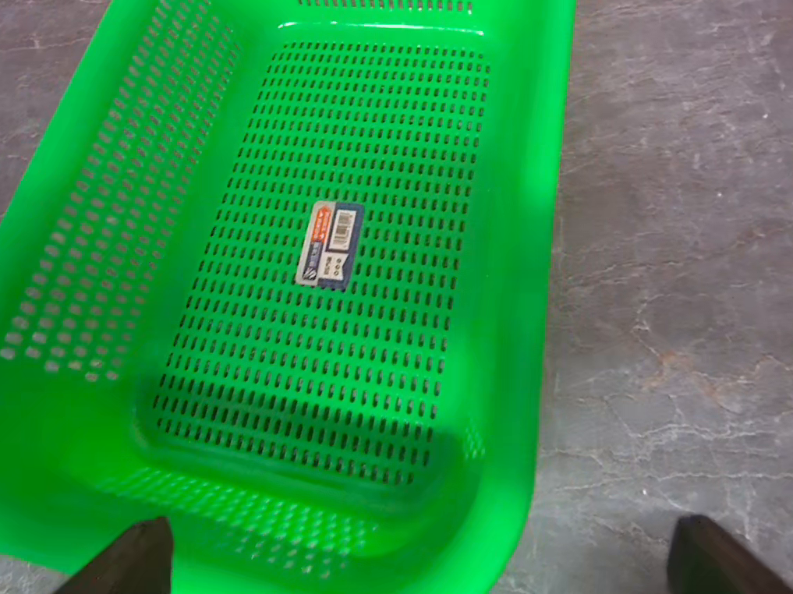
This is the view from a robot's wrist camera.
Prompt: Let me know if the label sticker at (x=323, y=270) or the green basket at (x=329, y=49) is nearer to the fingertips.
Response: label sticker

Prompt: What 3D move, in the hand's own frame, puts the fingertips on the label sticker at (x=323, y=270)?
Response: left 5.7 cm, down 6.9 cm and forward 22.9 cm

